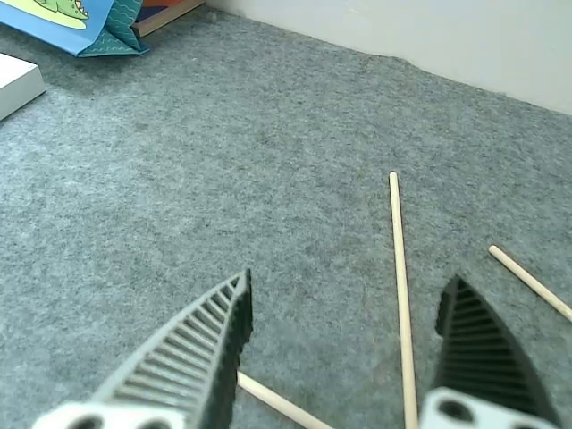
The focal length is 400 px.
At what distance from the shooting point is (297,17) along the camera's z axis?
441 millimetres

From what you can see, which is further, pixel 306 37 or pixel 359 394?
pixel 306 37

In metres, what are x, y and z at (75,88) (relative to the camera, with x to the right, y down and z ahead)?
(-0.173, -0.104, 0.335)

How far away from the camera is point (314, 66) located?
40.1 centimetres

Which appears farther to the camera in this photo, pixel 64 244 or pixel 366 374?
pixel 64 244

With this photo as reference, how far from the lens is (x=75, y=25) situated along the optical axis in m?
0.328

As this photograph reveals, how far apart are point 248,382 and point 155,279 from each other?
7.7 cm

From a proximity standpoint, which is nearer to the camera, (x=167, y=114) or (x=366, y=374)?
(x=366, y=374)

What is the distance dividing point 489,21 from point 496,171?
153 mm

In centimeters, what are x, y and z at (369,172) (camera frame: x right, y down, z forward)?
(6.4, -3.1, 30.2)

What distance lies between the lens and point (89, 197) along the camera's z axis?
0.849ft

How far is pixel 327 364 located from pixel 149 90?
267mm

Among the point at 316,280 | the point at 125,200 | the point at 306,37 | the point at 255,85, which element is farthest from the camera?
the point at 306,37

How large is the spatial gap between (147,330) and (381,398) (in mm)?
120

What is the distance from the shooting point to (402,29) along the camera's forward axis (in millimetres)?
406

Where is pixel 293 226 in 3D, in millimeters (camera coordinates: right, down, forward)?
(6, 8, 259)

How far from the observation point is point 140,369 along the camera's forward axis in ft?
0.275

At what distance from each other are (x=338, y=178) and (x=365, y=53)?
20.9 cm

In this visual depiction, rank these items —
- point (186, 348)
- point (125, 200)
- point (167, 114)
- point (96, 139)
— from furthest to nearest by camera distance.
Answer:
1. point (167, 114)
2. point (96, 139)
3. point (125, 200)
4. point (186, 348)

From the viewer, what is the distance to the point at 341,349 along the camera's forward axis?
207 mm

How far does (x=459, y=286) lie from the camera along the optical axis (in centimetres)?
11.0

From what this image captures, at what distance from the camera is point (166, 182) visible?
274 mm

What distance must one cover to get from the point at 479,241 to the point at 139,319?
0.214m
